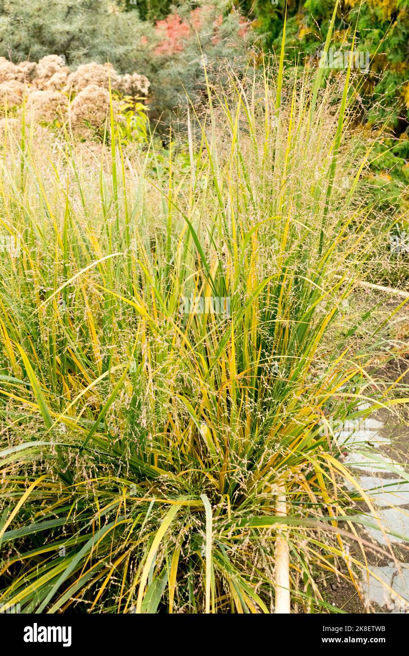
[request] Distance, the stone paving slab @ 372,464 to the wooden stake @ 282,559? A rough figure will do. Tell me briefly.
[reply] Best guess: 0.6 m.
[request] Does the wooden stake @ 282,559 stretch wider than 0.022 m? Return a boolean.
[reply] true
